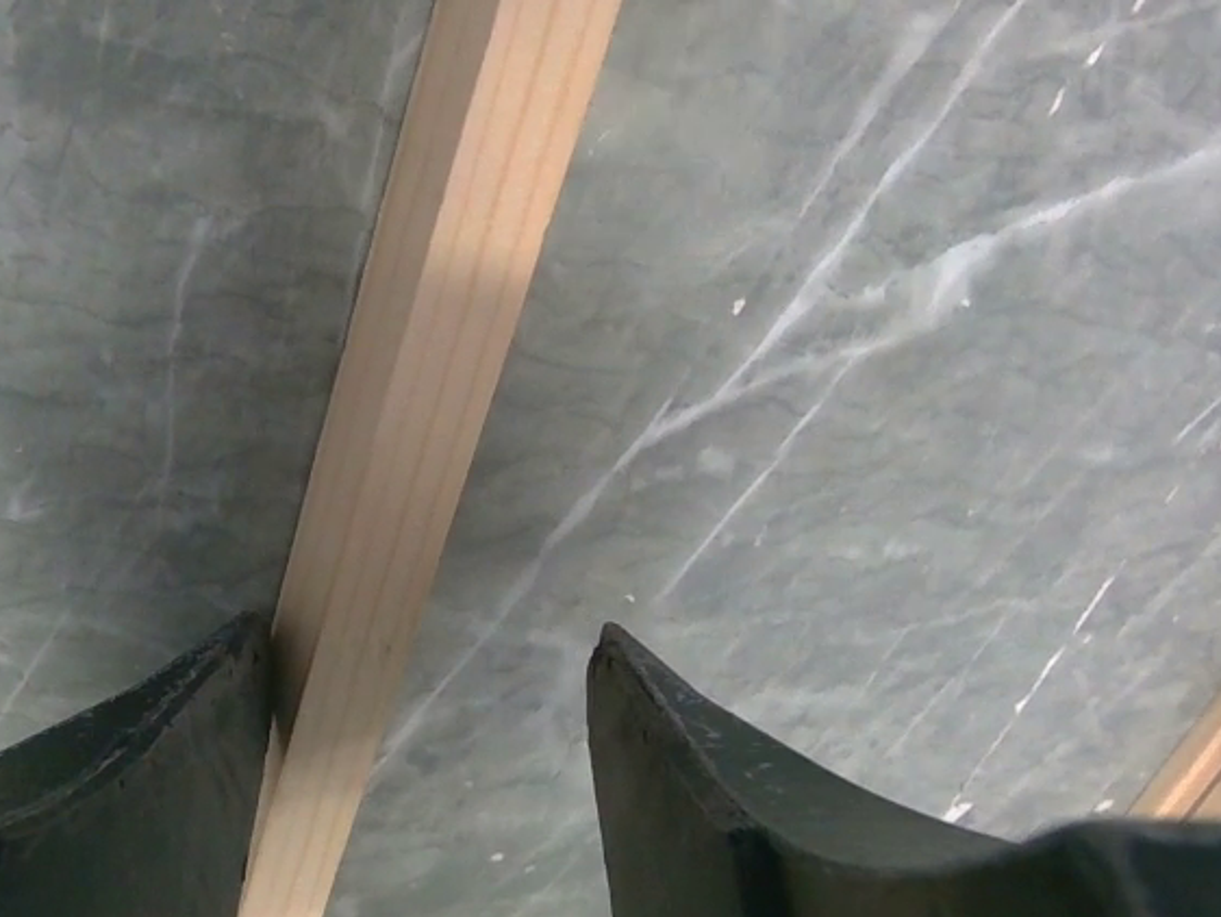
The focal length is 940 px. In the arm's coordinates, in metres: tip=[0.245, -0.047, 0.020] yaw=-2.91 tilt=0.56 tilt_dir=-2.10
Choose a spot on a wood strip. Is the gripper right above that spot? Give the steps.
Wood strip: at (509, 70)
Spot straight below the gripper: (403, 593)
Error right in the picture ≈ 0.009 m
Error up in the picture ≈ 0.081 m
Picture right, in the arm's axes = (cos(yaw), sin(yaw)) = (cos(-2.91), sin(-2.91)) = (-0.973, -0.230)
Picture up, in the arm's axes = (-sin(yaw), cos(yaw)) = (0.230, -0.973)
Move = error right × picture right + error up × picture up = 0.009 × (-0.973, -0.230) + 0.081 × (0.230, -0.973) = (0.010, -0.081) m
Goal = tip + move = (0.245, -0.047) + (0.010, -0.081) = (0.255, -0.128) m
Distance to move = √(0.010² + (-0.081)²) = 0.082 m
Lined up (within 0.02 m)? 0.082 ≥ 0.02, so no
